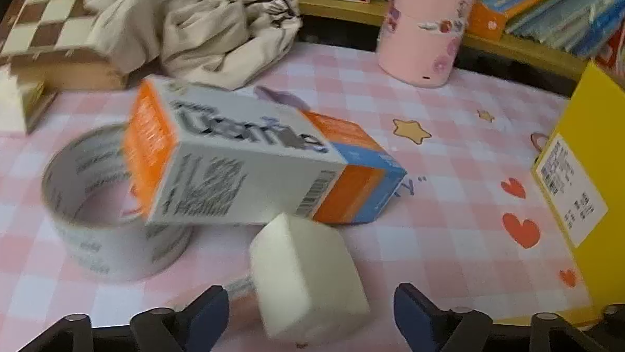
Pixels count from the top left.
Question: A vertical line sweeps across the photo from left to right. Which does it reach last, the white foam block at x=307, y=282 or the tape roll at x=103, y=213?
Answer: The white foam block.

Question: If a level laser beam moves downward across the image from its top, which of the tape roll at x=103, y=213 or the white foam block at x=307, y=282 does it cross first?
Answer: The tape roll.

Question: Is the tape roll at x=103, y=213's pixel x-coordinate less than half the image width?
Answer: Yes.

